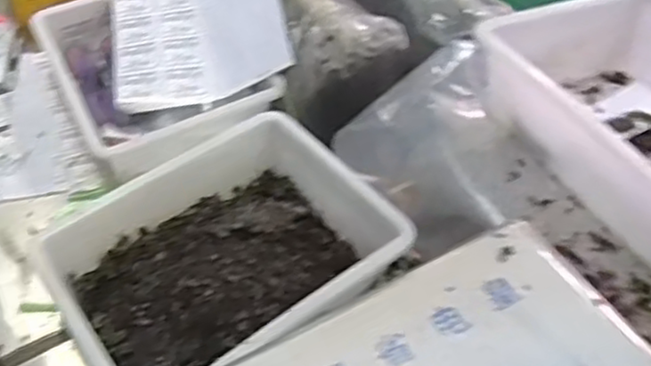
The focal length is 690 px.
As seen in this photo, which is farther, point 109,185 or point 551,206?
point 109,185

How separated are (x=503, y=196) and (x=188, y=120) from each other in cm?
44.0

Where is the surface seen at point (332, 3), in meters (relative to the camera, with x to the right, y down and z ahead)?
(0.010, -0.266, 1.009)

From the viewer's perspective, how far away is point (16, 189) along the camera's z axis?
982 millimetres

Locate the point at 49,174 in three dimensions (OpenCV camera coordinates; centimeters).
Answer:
(-40.8, -1.3, 100.4)

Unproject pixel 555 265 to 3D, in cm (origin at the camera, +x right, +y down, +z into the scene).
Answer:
(18.3, 6.5, 57.6)

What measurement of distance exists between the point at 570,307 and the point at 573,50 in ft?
1.455

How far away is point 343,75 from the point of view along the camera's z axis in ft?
3.033

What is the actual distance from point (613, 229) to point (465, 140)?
18.3 cm

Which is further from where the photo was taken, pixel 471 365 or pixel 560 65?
pixel 560 65

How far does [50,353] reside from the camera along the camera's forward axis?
0.791 meters

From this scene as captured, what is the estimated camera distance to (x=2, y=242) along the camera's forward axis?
36.54 inches

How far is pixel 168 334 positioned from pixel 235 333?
75mm

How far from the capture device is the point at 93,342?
2.354ft

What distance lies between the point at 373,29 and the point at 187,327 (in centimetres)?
47.9

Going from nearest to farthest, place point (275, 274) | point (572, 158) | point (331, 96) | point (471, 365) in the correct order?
point (471, 365), point (572, 158), point (275, 274), point (331, 96)

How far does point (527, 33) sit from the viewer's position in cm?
83.1

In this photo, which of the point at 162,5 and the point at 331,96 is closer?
the point at 331,96

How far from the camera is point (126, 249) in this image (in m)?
0.847

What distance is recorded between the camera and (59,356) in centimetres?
79.0

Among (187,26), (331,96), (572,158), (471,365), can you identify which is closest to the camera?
(471,365)

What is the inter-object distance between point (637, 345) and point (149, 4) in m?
0.878

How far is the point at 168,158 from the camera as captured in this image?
37.58 inches
